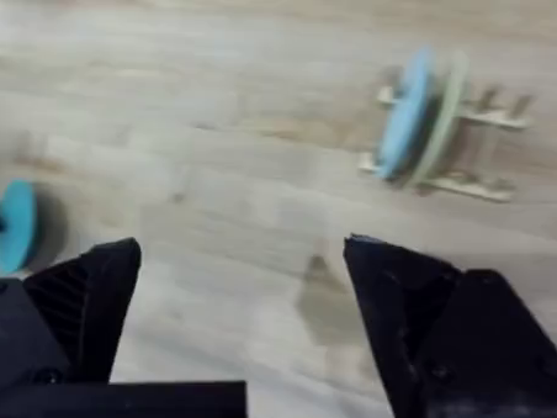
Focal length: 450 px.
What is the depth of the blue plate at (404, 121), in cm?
35.0
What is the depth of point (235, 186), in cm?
48.5
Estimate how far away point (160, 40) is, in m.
0.539
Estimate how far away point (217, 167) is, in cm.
49.5
